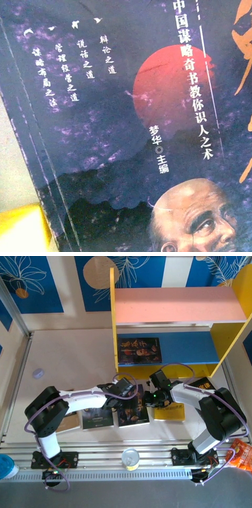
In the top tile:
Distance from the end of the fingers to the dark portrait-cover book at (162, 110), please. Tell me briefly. About 4.4 centimetres.
